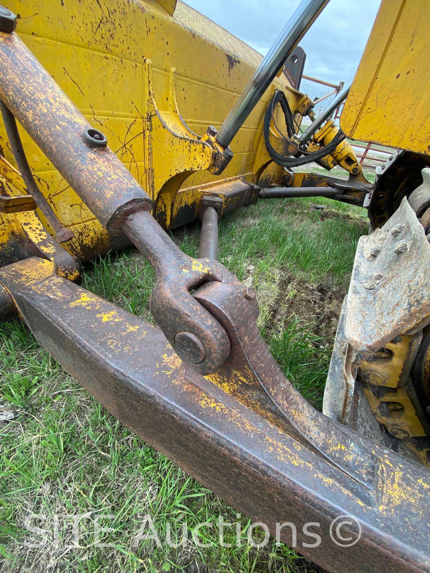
Q1. At what distance from the camera does the surface at (42, 168) appear? (Unit: feet) Number only.
A1. 4.6

Q2. is the black rubber hose near (283, 158) behind the surface at (22, 363) depth-wise
Answer yes or no.
A2. yes

Q3. farther from camera: the surface at (4, 299) than the surface at (67, 213)? Answer yes or no.
A3. no

